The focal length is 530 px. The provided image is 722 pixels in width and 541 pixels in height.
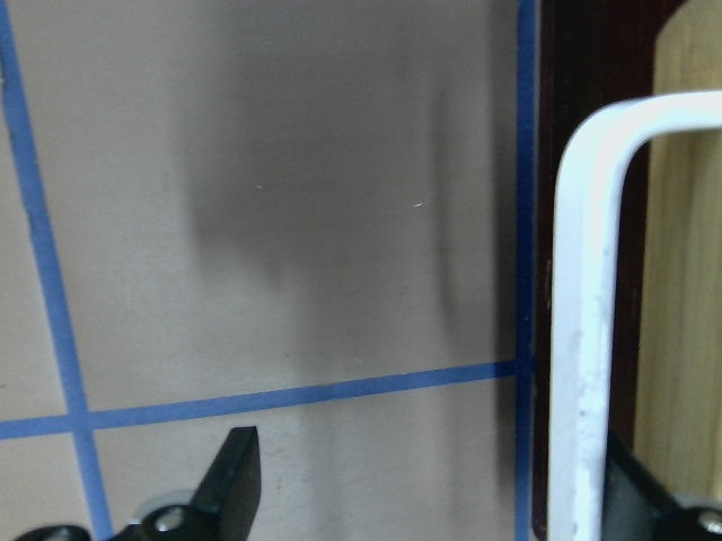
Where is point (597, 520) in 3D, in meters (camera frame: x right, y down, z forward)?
(0.055, 0.061, 0.127)

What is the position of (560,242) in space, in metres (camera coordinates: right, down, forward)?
(0.051, -0.007, 0.141)

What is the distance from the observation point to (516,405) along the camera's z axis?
31.8cm

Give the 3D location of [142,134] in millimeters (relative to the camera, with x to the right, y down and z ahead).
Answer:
(-106, -62, 245)

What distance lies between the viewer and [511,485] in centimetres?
33.2

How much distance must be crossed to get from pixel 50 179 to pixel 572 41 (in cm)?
25.2

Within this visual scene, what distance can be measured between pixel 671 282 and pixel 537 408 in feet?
0.545

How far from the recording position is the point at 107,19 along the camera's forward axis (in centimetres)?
23.0

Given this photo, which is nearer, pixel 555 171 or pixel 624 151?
pixel 624 151

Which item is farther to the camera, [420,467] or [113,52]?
[420,467]

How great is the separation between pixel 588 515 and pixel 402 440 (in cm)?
19.1

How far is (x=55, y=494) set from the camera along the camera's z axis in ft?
0.913

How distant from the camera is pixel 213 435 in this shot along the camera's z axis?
11.31 inches

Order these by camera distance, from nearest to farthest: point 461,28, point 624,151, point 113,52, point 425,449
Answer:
point 624,151
point 113,52
point 461,28
point 425,449

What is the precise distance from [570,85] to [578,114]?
0.051 ft

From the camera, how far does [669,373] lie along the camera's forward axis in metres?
0.175

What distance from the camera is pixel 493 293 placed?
0.298 metres

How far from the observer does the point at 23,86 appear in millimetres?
230

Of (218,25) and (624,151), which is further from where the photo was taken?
(218,25)

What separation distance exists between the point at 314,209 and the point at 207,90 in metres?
0.074

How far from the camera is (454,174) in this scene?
0.277m

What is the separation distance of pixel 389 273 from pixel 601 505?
0.172 m

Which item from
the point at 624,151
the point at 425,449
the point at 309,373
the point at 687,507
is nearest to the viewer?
the point at 687,507
